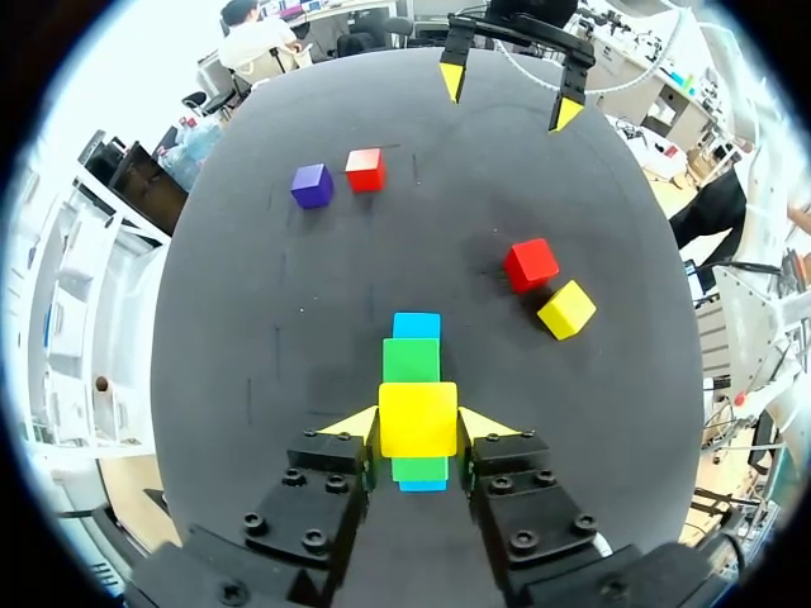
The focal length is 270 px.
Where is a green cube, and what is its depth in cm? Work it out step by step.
Position in the image: (409, 357)
Edge pixels: (383, 360), (439, 360)
Size in pixels = 439 − 383 = 56 px
Physical size ≈ 3.0 cm
Distance = focal length × physical size ÷ size in pixels = 270 × 3.0 ÷ 56 = 14.5 cm
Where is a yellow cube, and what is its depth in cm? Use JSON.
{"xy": [418, 411], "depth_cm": 10.3}
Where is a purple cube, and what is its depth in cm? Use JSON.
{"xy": [313, 186], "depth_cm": 21.2}
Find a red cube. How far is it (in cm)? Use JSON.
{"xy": [364, 165], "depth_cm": 21.4}
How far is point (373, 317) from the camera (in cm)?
20.8
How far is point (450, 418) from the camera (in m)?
0.101
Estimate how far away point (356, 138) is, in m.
0.266
